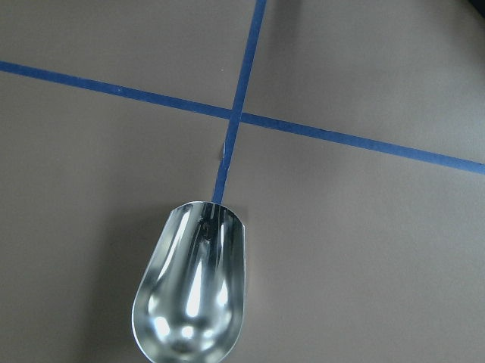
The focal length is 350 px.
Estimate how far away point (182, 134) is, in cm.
34.7
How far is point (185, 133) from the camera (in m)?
0.347
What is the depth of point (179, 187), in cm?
34.6
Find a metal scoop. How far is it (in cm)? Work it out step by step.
Position in the image: (187, 311)
Opposite edges: (141, 282), (244, 282)
Apparent span = 244 − 141 = 103 px
Real span ≈ 9.3 cm
Distance from the camera = focal length × real span ÷ apparent span = 350 × 9.3 ÷ 103 = 31.6 cm
